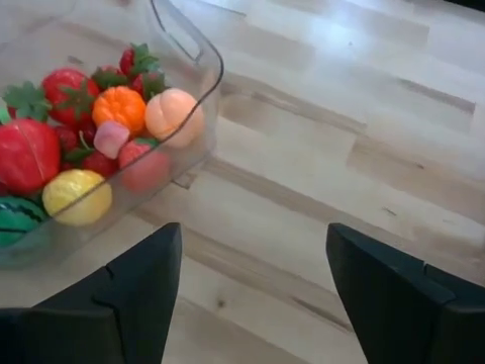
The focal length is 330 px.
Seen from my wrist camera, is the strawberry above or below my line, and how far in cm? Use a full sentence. The vertical component of the strawberry's offset from the gripper axis, in the wrist image, is 3 centimeters up.
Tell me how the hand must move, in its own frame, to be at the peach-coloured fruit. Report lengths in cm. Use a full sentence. To land the fingertips on the peach-coloured fruit, translate the gripper 6 centimeters left, 1 centimeter up and 20 centimeters forward.
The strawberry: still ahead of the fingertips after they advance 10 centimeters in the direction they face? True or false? True
